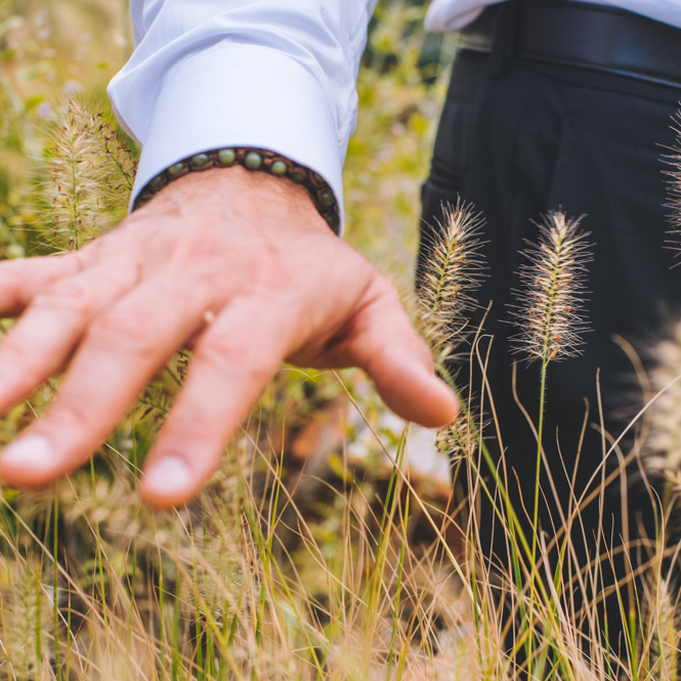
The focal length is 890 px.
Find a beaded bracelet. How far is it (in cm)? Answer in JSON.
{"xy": [252, 164], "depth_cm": 35.1}
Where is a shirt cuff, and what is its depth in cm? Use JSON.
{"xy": [241, 113], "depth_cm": 36.0}
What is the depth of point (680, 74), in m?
0.512
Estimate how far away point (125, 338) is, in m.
0.261
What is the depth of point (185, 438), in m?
0.254
